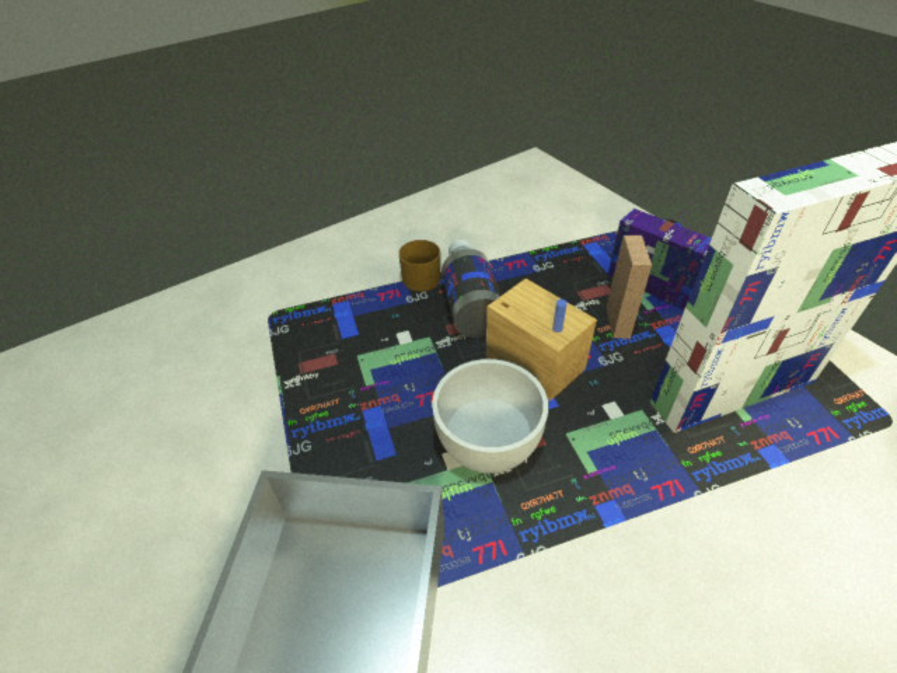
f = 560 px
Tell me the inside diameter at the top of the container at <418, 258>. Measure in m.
About 0.05 metres
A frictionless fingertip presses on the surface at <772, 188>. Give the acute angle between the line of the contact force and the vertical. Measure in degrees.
About 0 deg
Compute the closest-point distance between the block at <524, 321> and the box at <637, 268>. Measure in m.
About 0.06 metres
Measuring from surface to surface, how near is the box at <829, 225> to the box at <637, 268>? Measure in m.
About 0.09 metres
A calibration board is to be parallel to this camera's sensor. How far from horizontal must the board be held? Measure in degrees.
About 44 deg
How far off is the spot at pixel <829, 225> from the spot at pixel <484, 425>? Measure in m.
About 0.33 metres
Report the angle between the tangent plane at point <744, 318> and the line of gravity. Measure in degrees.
About 0 deg
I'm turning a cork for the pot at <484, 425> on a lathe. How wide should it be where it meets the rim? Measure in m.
About 0.10 metres
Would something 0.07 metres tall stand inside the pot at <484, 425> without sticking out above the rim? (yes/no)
No
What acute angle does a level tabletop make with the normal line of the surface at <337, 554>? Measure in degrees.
About 90 deg
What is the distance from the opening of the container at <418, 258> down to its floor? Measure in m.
About 0.04 metres
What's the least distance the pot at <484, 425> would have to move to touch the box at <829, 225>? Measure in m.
About 0.12 metres
